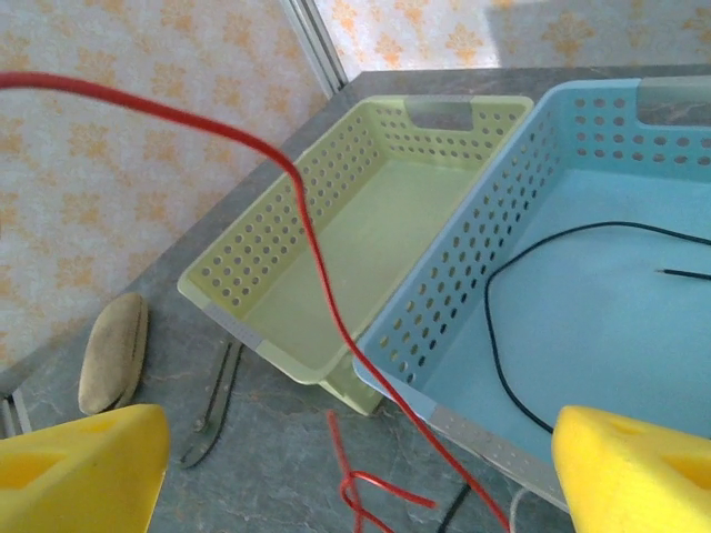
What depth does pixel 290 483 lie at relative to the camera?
31.2 centimetres

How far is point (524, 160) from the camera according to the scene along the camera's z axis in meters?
0.347

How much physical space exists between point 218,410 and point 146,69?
49.7 centimetres

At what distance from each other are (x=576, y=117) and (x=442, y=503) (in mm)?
315

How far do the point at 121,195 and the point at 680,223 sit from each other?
669 millimetres

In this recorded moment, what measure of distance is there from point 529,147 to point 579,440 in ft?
1.010

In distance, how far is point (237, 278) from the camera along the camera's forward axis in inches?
17.00

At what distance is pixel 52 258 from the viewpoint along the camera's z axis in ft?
1.953

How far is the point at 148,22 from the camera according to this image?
0.595 m

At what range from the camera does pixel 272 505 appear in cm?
30.7

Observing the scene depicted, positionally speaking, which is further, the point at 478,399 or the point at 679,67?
the point at 679,67

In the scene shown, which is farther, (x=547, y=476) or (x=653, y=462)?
(x=547, y=476)

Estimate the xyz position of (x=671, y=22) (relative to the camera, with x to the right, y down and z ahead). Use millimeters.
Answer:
(310, -239, 429)

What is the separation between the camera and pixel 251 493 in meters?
0.319

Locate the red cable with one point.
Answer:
[306, 222]

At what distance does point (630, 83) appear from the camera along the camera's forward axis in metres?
0.322

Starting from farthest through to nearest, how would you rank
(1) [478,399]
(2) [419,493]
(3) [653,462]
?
(1) [478,399], (2) [419,493], (3) [653,462]

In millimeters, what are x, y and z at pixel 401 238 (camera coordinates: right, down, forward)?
(41, -25, 433)
